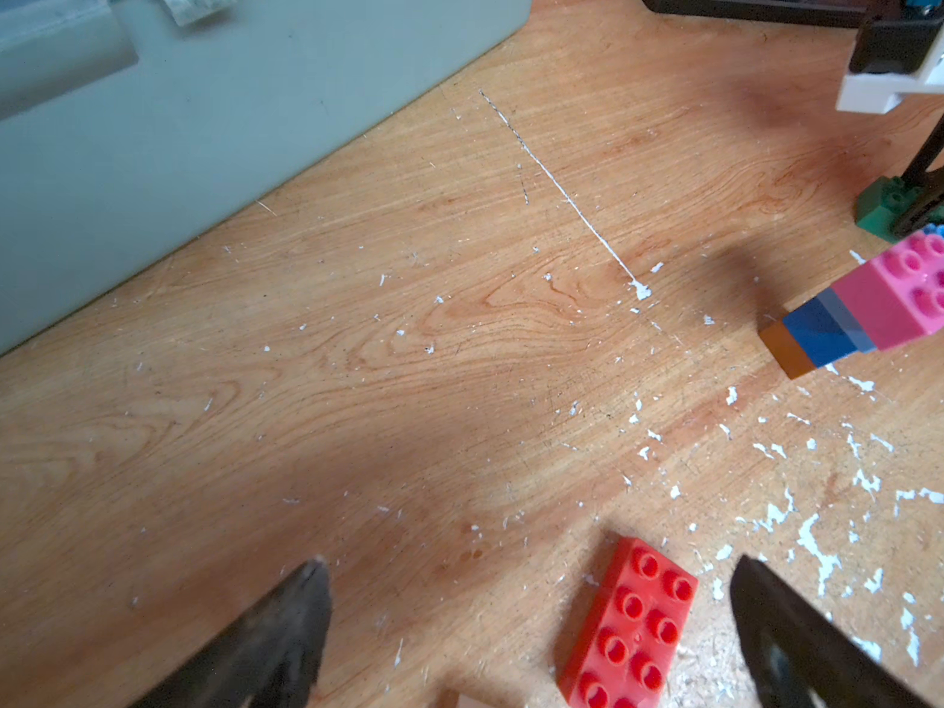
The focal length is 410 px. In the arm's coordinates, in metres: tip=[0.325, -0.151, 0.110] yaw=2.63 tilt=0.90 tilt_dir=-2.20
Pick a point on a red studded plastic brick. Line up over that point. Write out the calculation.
Red studded plastic brick: pixel (617, 669)
Spot straight below the gripper: (494, 563)
Gap right in the picture ≈ 0.048 m
Gap up in the picture ≈ -0.035 m
Picture right, in the arm's axes = (cos(yaw), sin(yaw)) = (cos(2.63), sin(2.63)) = (-0.872, 0.490)
Picture up, in the arm's axes = (-sin(yaw), cos(yaw)) = (-0.490, -0.872)
Move = gap right * picture right + gap up * picture up = 0.048 * (-0.872, 0.490) + (-0.035) * (-0.490, -0.872) = (-0.025, 0.054) m
Goal = tip + move = (0.325, -0.151) + (-0.025, 0.054) = (0.300, -0.097) m
Length of the move = sqrt((-0.025)^2 + 0.054^2) = 0.060 m
Lined up to begin with (within 0.02 m)? 0.060 >= 0.02, so no
